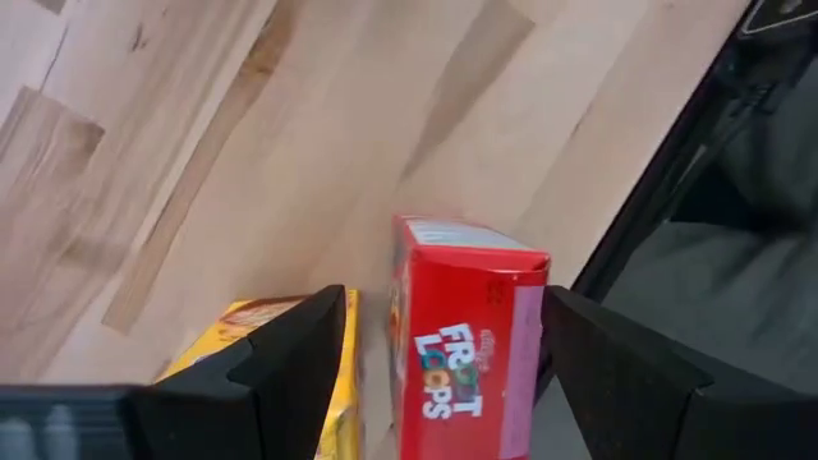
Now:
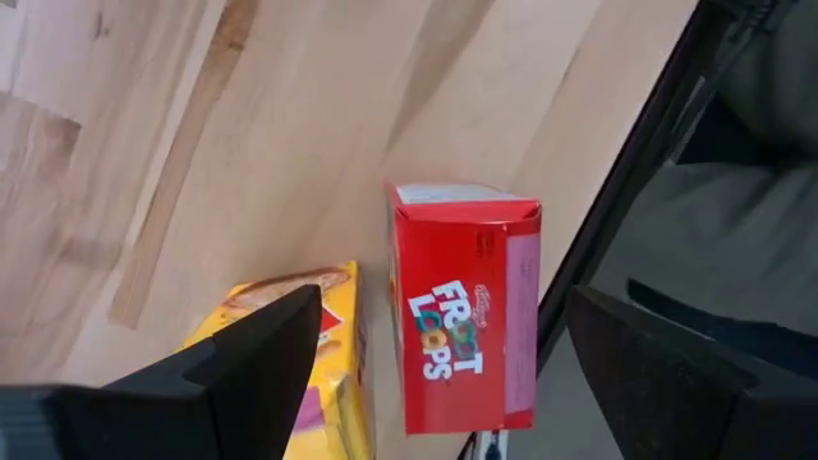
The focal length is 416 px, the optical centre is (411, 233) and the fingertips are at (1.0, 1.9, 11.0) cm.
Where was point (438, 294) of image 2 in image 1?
[445, 334]
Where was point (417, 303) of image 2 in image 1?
[423, 341]
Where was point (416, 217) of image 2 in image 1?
[429, 258]
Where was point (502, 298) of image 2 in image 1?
[506, 345]
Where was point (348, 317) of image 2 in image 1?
[350, 346]
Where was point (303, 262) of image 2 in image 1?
[305, 285]
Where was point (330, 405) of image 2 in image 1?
[328, 436]
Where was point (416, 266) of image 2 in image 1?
[425, 305]
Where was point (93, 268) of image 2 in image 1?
[95, 270]
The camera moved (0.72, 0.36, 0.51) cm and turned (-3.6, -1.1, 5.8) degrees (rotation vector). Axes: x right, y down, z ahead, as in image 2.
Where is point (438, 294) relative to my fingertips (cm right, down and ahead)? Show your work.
Same point in image 1: (445, 334)
Lens distortion: small
With the camera's turn undone = (445, 334) rotated by (3.6, 1.1, -5.8) degrees = (461, 303)
Parallax in x = 461 − 438 = 23 px
Pixels from centre = 461 − 411 = 50 px
Depth = (focal length × move right − pixels from centre × move ahead) ÷ parallax = (416 × 0.72 − 50 × 0.51) ÷ 23 = (299.52 − 25.5) ÷ 23 = 274.02 ÷ 23 = 11.9 cm
Right of the camera = (x − centre x) × depth ÷ focal length = (438 − 411) × 11.9 ÷ 416 = 0.8 cm
Down from the camera = (y − centre y) × depth ÷ focal length = (294 − 233) × 11.9 ÷ 416 = 1.7 cm
Offset = (right, down, depth) − fingertips = (0.8, 1.7, 11.9) − (1.0, 1.9, 11.0) = (-0.2, -0.2, 0.9) cm
Between the fingers? maybe
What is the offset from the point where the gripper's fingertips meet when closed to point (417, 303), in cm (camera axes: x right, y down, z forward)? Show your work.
Same point in image 1: (423, 341)
Lens distortion: small
With the camera's turn undone = (423, 341) rotated by (3.6, 1.1, -5.8) degrees = (440, 312)
Parallax in x = 440 − 417 = 23 px
Pixels from centre = 440 − 411 = 29 px
Depth = (focal length × move right − pixels from centre × move ahead) ÷ parallax = (416 × 0.72 − 29 × 0.51) ÷ 23 = (299.52 − 14.79) ÷ 23 = 284.73 ÷ 23 = 12.4 cm
Right of the camera = (x − centre x) × depth ÷ focal length = (417 − 411) × 12.4 ÷ 416 = 0.2 cm
Down from the camera = (y − centre y) × depth ÷ focal length = (303 − 233) × 12.4 ÷ 416 = 2.1 cm
Offset = (right, down, depth) − fingertips = (0.2, 2.1, 12.4) − (1.0, 1.9, 11.0) = (-0.8, 0.2, 1.4) cm
Between the fingers? maybe
